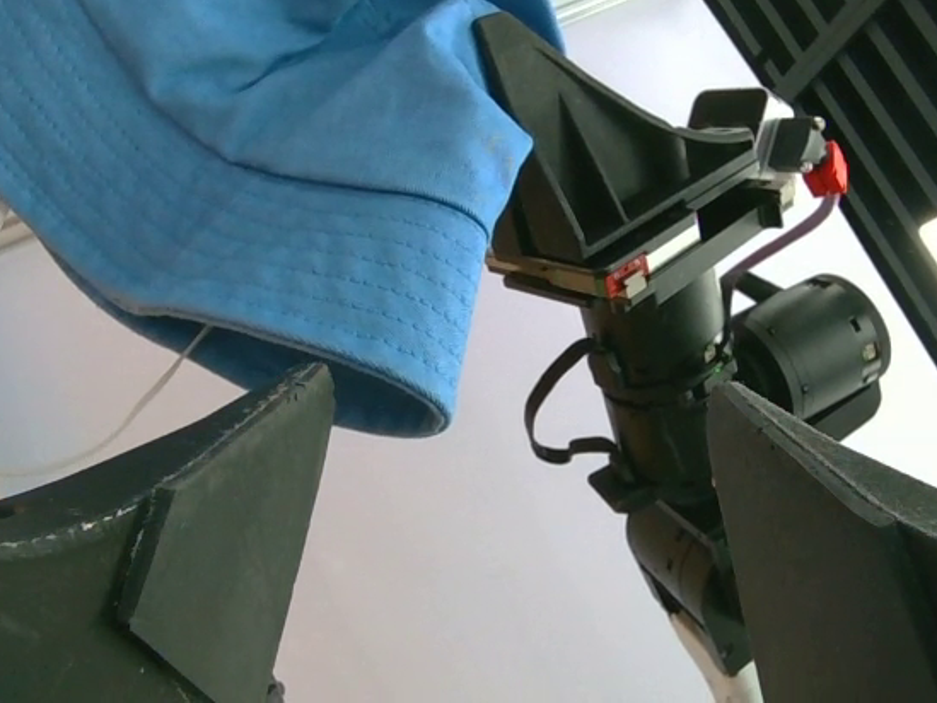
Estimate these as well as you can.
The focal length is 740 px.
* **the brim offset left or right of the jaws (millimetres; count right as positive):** -42
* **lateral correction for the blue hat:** left
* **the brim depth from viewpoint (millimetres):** 164
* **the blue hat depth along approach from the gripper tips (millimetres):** 86
